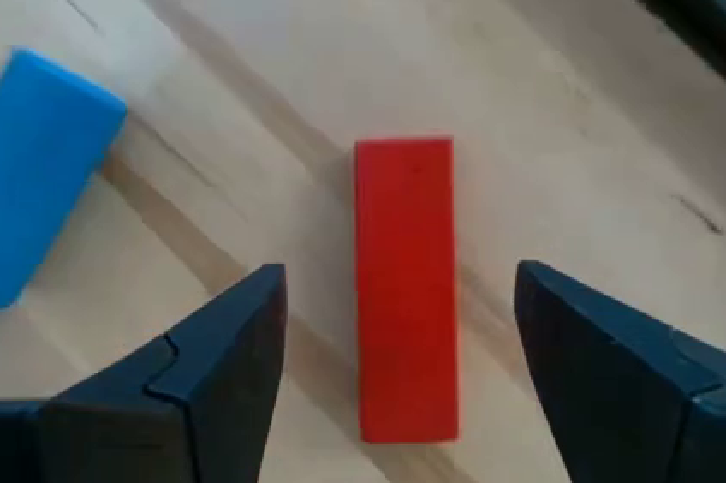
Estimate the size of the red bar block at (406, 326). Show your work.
Actual size ≈ 7.6 cm
Opposite edges: (403, 137), (409, 442)
Size in pixels = √((409 - 403)² + (442 - 137)²) = 305 px
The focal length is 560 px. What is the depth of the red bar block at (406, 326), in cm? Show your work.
Depth = focal length · actual size / size in pixels = 560 · 7.6 / 305 = 14.0 cm
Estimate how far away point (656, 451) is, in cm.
6.5
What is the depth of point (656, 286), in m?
0.154
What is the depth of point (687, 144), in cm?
15.5
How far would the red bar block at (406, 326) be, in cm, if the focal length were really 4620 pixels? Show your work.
Depth = focal length · actual size / size in pixels = 4620 · 7.6 / 305 = 115.1 cm
